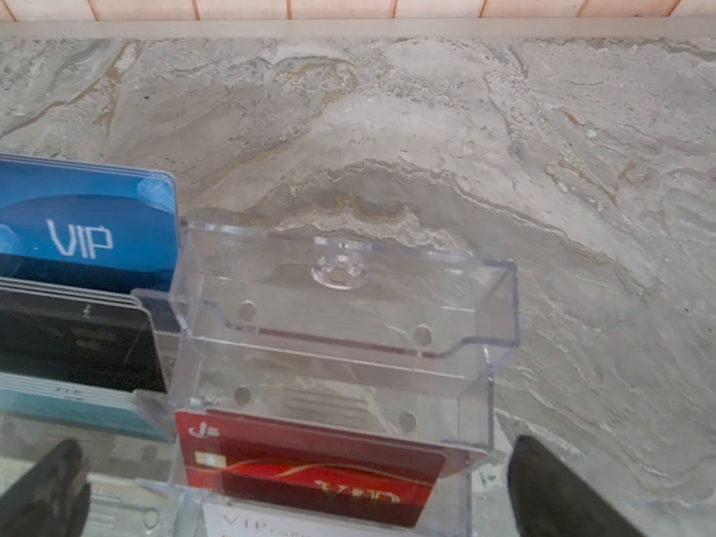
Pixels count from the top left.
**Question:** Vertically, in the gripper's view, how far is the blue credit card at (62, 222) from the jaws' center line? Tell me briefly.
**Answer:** Target offset 2.1 cm up.

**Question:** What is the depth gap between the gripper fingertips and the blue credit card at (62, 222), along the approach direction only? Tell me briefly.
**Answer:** Still 6.2 cm.

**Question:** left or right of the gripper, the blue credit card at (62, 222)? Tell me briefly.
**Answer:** Left, I think.

